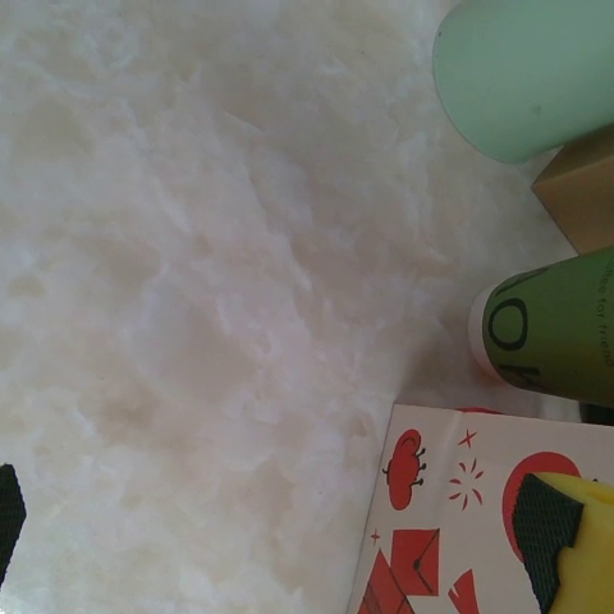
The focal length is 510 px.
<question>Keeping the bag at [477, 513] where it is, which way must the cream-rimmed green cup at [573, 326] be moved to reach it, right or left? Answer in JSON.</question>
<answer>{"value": "left"}</answer>
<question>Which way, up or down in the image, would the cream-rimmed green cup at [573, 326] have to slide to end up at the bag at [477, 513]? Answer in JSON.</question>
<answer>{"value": "down"}</answer>
